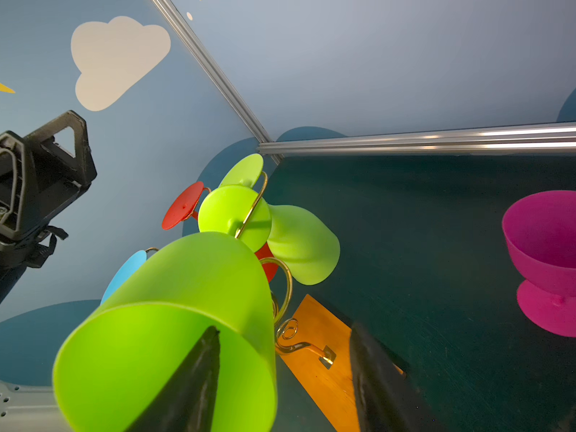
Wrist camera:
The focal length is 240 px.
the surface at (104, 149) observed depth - 65 centimeters
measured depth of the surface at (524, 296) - 36 centimeters
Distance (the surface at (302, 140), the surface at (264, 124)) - 18 centimeters
